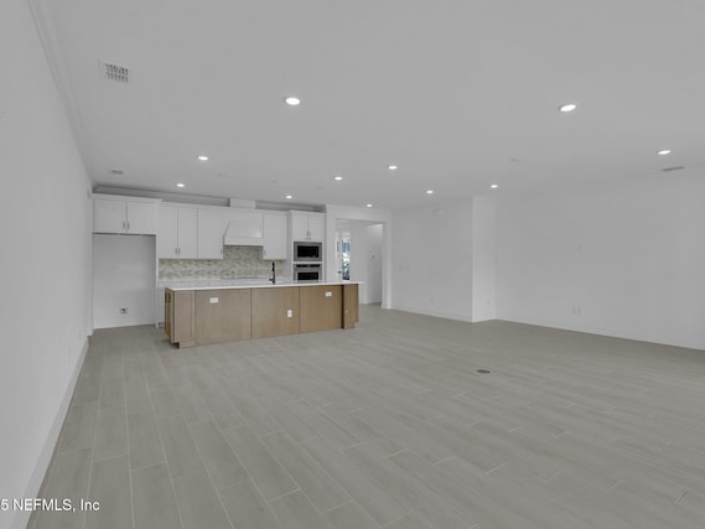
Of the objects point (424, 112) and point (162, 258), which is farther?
point (162, 258)

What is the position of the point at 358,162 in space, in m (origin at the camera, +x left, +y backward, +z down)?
(-0.10, -5.03, -1.46)

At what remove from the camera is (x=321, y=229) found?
28.6 ft

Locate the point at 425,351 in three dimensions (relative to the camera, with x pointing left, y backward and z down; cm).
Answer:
(-108, -511, 127)

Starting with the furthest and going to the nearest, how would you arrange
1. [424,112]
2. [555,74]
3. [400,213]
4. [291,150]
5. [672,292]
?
1. [400,213]
2. [672,292]
3. [291,150]
4. [424,112]
5. [555,74]

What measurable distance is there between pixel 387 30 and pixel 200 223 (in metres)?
6.29

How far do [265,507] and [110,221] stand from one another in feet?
20.9

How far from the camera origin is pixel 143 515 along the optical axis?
5.96 feet

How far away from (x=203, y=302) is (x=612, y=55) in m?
5.47

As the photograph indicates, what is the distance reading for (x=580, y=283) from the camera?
21.3 ft

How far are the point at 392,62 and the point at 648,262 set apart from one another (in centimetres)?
574

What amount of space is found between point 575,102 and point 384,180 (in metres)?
3.41

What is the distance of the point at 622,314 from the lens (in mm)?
5961

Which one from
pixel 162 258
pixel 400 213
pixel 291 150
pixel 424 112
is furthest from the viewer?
pixel 400 213

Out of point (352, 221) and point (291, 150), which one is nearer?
point (291, 150)

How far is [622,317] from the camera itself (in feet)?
19.6

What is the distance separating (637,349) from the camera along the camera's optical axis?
518 centimetres

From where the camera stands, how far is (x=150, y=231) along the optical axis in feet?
22.2

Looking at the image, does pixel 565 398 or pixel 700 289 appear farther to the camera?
pixel 700 289

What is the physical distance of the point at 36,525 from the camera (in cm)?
177

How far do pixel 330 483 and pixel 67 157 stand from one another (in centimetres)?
371

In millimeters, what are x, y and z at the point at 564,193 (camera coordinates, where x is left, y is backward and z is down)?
(-4128, -6739, -1373)

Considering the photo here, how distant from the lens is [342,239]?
1478 centimetres
